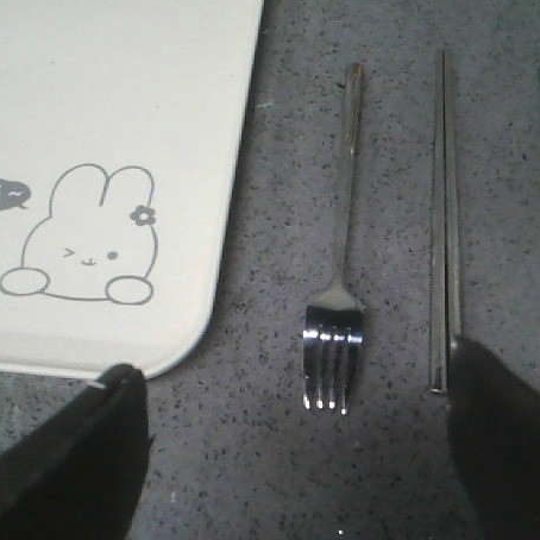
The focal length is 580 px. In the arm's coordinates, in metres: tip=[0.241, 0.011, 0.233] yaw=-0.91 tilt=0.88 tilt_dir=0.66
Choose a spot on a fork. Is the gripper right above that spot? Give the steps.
Fork: pixel (332, 334)
Going straight down, the gripper lands at: (307, 487)
Gap right in the picture ≈ 0.013 m
Gap up in the picture ≈ 0.057 m
Picture right, in the arm's axes = (cos(yaw), sin(yaw)) = (cos(-0.91), sin(-0.91)) = (0.614, -0.790)
Picture up, in the arm's axes = (-sin(yaw), cos(yaw)) = (0.790, 0.614)
Move = gap right · picture right + gap up · picture up = 0.013 · (0.614, -0.790) + 0.057 · (0.790, 0.614) = (0.053, 0.025) m
Goal = tip + move = (0.241, 0.011) + (0.053, 0.025) = (0.294, 0.036) m
Distance to move = √(0.053² + 0.025²) = 0.059 m
Lined up (within 0.02 m)? 0.059 ≥ 0.02, so no
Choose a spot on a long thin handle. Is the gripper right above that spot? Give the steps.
Long thin handle: pixel (353, 90)
Going straight down, the gripper lands at: (307, 487)
Gap right in the picture ≈ 0.030 m
Gap up in the picture ≈ 0.192 m
Picture right, in the arm's axes = (cos(yaw), sin(yaw)) = (cos(-0.91), sin(-0.91)) = (0.614, -0.790)
Picture up, in the arm's axes = (-sin(yaw), cos(yaw)) = (0.790, 0.614)
Move = gap right · picture right + gap up · picture up = 0.030 · (0.614, -0.790) + 0.192 · (0.790, 0.614) = (0.170, 0.094) m
Goal = tip + move = (0.241, 0.011) + (0.170, 0.094) = (0.411, 0.105) m
Distance to move = √(0.170² + 0.094²) = 0.194 m
Lined up (within 0.02 m)? 0.194 ≥ 0.02, so no
